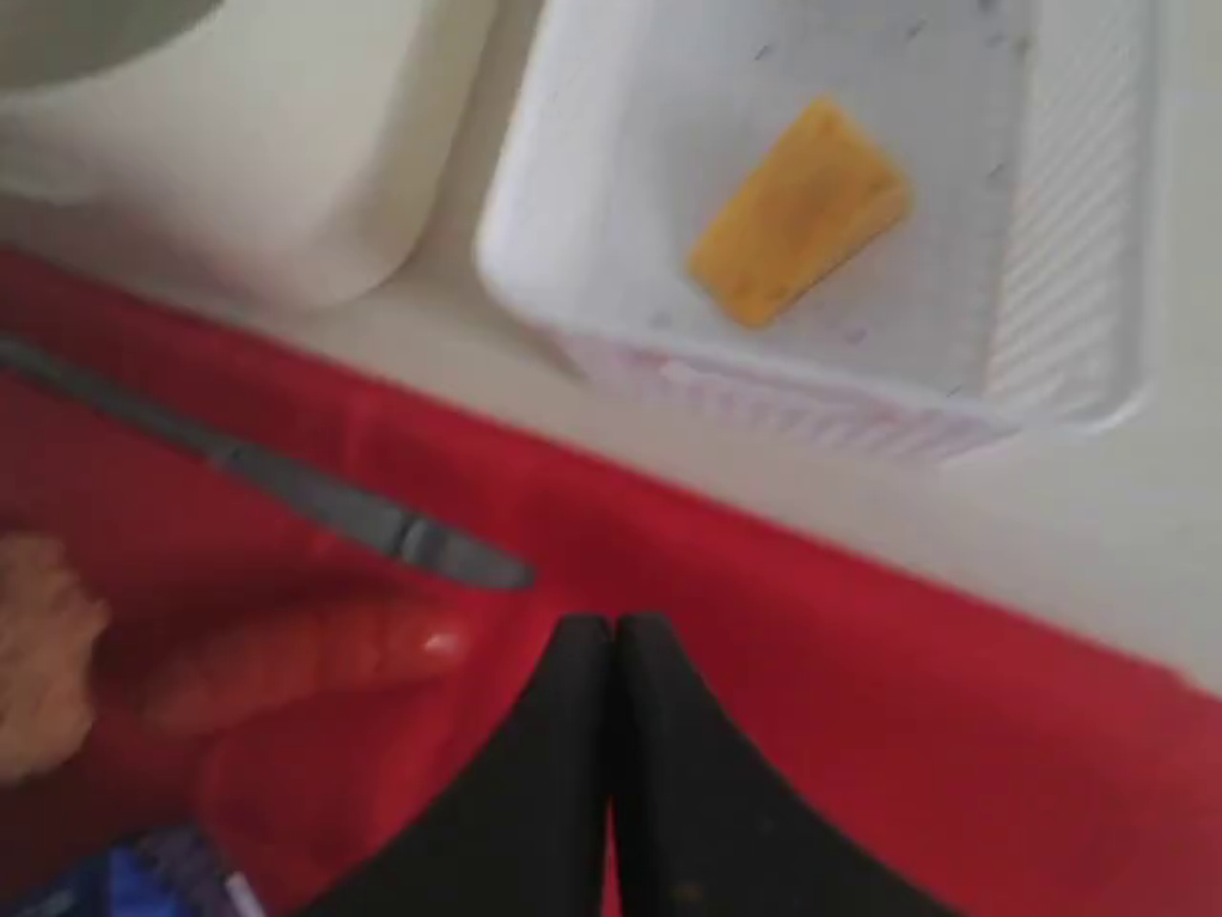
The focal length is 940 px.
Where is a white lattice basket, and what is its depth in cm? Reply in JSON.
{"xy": [986, 323], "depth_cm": 28.9}
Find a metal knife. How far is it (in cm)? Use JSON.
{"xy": [401, 533], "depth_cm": 28.3}
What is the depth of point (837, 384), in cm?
20.5
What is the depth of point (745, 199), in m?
0.28
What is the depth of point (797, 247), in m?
0.28
